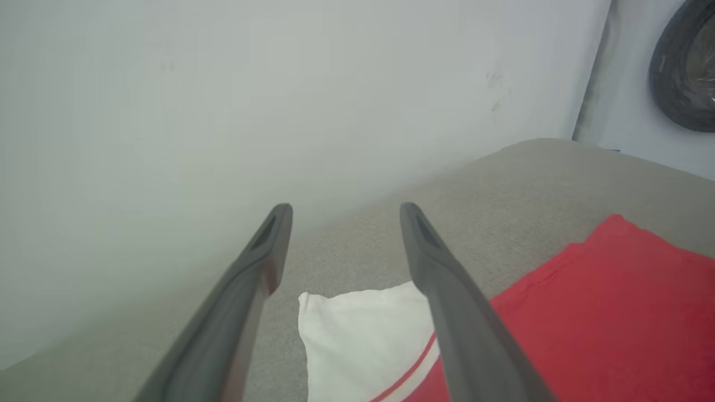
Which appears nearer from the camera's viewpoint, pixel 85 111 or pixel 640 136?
pixel 85 111

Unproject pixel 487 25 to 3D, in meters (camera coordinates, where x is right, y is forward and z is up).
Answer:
(0.315, 0.651, 0.404)

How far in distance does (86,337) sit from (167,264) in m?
0.206

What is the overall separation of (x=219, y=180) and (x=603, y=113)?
125.8cm

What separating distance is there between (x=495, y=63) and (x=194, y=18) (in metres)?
0.683

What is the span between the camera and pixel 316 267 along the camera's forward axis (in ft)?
1.154

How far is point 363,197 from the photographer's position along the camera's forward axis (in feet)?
2.200

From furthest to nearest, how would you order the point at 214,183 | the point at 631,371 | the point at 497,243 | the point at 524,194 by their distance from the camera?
the point at 214,183
the point at 524,194
the point at 497,243
the point at 631,371

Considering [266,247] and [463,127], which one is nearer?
[266,247]

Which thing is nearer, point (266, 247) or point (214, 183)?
point (266, 247)

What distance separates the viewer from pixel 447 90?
26.32 inches

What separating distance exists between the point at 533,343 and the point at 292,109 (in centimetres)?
48.2

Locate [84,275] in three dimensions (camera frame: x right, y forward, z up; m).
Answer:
(-0.468, 0.450, -0.143)

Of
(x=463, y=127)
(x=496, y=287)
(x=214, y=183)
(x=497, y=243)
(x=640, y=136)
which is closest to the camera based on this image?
(x=496, y=287)

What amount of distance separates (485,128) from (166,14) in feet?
2.505

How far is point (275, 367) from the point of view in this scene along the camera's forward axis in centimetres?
24.5

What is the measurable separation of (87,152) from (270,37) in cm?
32.9

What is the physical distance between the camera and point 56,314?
45.0 centimetres

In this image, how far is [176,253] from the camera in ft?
1.670

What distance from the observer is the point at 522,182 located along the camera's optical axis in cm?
45.9

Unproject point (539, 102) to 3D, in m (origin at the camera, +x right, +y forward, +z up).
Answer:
(0.588, 0.870, 0.291)

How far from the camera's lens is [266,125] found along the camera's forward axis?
49.8 cm

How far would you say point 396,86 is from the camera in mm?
597
